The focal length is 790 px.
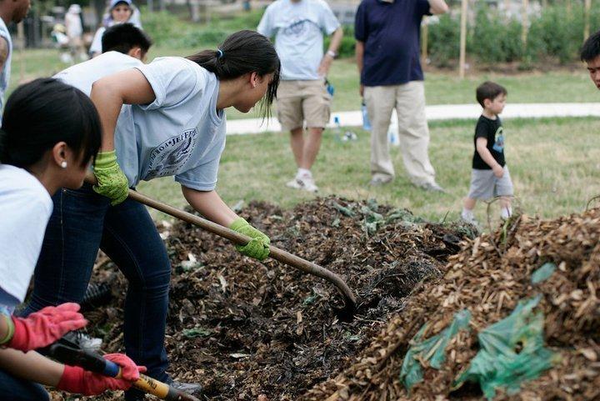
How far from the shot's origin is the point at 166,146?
3432mm

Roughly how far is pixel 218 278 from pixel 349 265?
0.91 metres

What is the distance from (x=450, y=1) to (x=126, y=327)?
2000 cm

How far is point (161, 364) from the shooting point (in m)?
3.75

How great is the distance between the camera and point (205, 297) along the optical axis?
4762 millimetres

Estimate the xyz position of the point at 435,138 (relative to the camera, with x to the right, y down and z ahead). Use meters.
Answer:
(1.67, -0.76, 9.82)

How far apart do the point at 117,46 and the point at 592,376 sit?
363 centimetres

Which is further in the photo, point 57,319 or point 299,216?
point 299,216

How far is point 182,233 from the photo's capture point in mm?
5562

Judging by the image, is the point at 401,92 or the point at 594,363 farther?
the point at 401,92

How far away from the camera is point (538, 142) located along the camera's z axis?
365 inches

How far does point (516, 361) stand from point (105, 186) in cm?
173

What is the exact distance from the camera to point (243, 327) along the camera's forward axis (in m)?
4.38

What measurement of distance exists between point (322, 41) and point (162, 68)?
16.7 feet

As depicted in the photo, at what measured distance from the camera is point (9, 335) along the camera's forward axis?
93.5 inches

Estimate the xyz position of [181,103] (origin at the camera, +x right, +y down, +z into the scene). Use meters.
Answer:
(-0.50, -0.41, 3.36)

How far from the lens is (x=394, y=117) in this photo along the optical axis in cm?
1136

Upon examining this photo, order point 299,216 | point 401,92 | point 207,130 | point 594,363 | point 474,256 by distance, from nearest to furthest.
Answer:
point 594,363
point 474,256
point 207,130
point 299,216
point 401,92

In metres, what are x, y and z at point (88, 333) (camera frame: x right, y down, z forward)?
(-1.30, 0.82, 4.89)

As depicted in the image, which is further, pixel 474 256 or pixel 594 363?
pixel 474 256

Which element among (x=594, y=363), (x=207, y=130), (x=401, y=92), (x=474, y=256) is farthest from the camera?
(x=401, y=92)

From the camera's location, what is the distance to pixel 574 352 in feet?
7.85

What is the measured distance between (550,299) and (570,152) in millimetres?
6428
